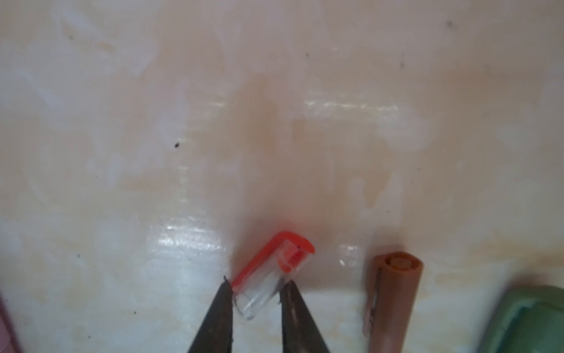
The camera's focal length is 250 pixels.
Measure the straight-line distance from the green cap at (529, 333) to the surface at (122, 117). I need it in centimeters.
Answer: 15.8 cm
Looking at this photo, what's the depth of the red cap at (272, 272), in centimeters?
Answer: 9.2 cm
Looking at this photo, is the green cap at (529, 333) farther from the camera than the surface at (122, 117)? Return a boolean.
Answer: True
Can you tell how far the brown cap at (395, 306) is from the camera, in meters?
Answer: 0.095 m
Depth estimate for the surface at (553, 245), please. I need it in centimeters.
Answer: 10.1 cm
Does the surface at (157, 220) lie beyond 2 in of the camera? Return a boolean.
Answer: True
